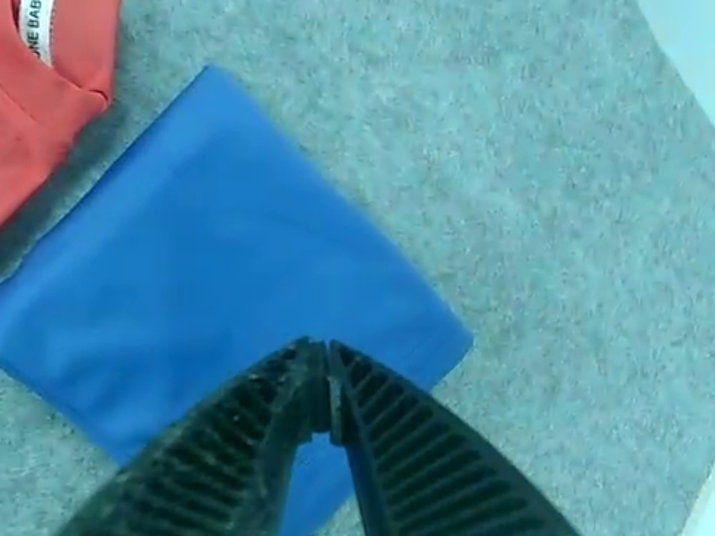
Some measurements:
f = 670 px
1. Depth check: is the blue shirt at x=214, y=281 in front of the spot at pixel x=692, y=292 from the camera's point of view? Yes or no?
yes
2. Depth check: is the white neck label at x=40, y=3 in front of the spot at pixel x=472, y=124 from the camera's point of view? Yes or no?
yes
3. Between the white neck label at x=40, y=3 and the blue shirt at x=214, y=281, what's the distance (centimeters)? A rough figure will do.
12 centimeters
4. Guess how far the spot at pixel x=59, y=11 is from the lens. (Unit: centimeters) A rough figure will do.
24 centimeters
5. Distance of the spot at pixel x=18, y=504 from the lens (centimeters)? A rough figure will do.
27 centimeters
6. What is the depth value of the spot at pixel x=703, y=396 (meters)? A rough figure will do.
0.45 meters
